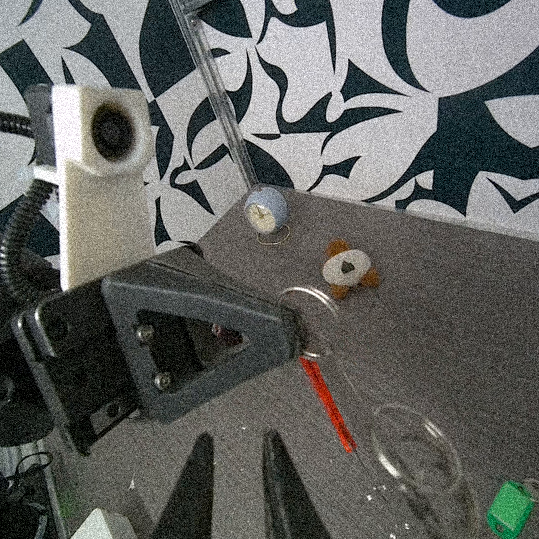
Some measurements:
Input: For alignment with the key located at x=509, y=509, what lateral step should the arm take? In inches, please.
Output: 9.7 to the right
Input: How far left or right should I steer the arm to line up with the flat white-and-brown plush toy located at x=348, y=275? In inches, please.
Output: 7.0 to the right
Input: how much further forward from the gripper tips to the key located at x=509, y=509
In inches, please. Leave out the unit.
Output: 3.5
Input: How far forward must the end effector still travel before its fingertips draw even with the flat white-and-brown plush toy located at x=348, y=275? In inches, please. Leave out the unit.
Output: 14.4
